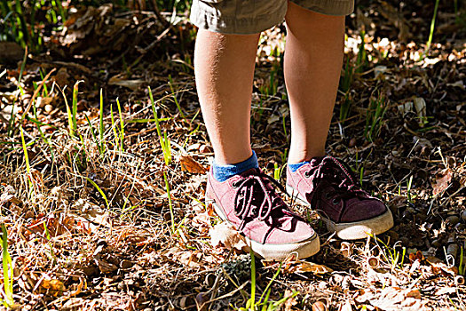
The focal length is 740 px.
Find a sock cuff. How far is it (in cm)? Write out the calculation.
Pixel: (234, 168)
Endpoints: (214, 174), (256, 160)
Span in pixels = sqrt((256 - 214)^2 + (174 - 160)^2) = 44 px
Real span: about 7.0 cm
Depth = focal length * real span / span in pixels = 740 * 7.0 / 44 = 117.7 cm
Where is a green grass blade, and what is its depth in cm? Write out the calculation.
Pixel: (169, 203)
Endpoints: (164, 171), (174, 233)
Span in pixels = sqrt((174 - 164)^2 + (233 - 171)^2) = 63 px
Real span: about 9.9 cm
Depth = focal length * real span / span in pixels = 740 * 9.9 / 63 = 116.3 cm
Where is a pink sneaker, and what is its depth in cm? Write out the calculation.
Pixel: (261, 215)
Endpoints: (209, 173), (311, 255)
Span in pixels = sqrt((311 - 209)^2 + (255 - 173)^2) = 131 px
Real span: about 20.0 cm
Depth = focal length * real span / span in pixels = 740 * 20.0 / 131 = 113.0 cm
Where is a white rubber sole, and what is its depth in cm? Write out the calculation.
Pixel: (277, 249)
Endpoints: (206, 205), (311, 255)
Span in pixels = sqrt((311 - 206)^2 + (255 - 205)^2) = 116 px
Real span: about 17.5 cm
Depth = focal length * real span / span in pixels = 740 * 17.5 / 116 = 111.6 cm
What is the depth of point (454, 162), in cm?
134.1
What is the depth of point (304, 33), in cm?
112.3
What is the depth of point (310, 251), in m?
1.105
